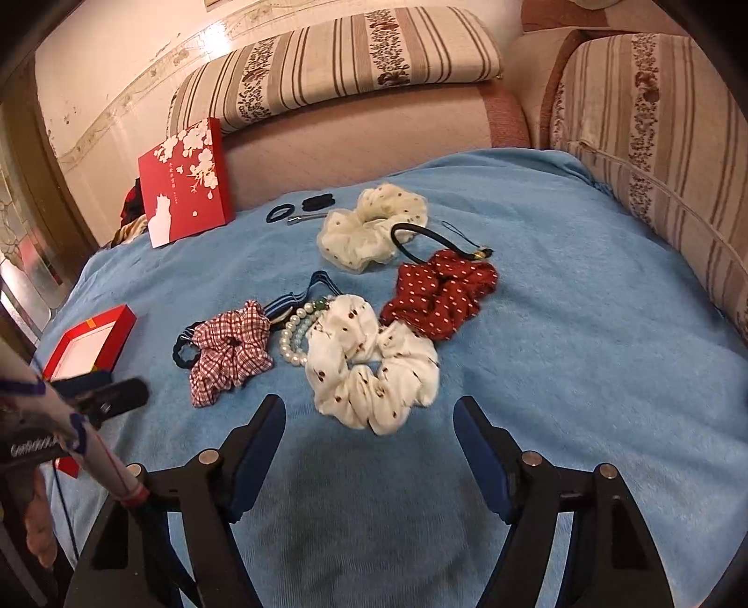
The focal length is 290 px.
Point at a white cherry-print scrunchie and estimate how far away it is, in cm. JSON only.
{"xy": [370, 374], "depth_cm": 16.4}
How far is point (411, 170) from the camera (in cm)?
48.7
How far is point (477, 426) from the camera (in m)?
0.090
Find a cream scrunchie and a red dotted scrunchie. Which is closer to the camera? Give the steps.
Cream scrunchie: at (370, 229), depth ≈ 27.4 cm
Red dotted scrunchie: at (440, 290), depth ≈ 19.9 cm
Depths: 19.9 < 27.4
Closer: red dotted scrunchie
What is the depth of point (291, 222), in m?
0.392
